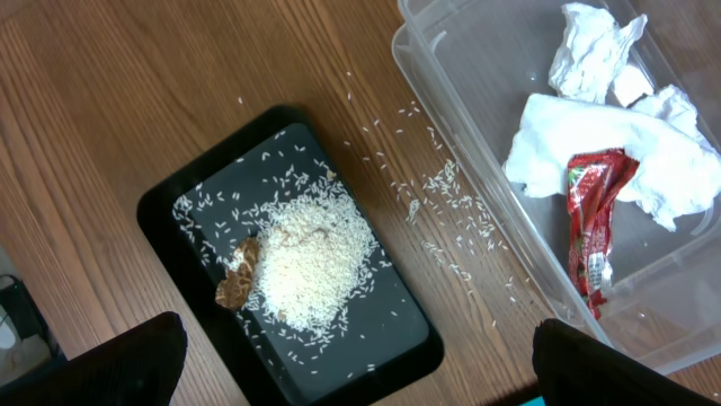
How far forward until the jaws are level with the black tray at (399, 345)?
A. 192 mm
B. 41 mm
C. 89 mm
A
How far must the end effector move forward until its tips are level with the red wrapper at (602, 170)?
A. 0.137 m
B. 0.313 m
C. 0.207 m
C
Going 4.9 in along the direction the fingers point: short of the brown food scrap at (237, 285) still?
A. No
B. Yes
B
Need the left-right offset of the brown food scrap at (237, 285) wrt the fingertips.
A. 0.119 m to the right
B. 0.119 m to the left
B
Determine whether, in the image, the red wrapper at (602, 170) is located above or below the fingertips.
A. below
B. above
B
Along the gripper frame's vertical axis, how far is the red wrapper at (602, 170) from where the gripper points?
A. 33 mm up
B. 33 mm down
B
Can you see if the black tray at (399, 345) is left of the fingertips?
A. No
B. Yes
A
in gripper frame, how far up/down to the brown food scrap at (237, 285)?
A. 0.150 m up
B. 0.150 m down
B
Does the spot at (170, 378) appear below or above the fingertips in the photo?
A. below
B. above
A
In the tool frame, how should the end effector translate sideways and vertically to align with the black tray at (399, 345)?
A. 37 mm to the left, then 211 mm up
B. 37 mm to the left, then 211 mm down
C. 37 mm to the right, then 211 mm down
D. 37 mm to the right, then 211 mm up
C
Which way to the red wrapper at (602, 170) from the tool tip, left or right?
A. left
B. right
B
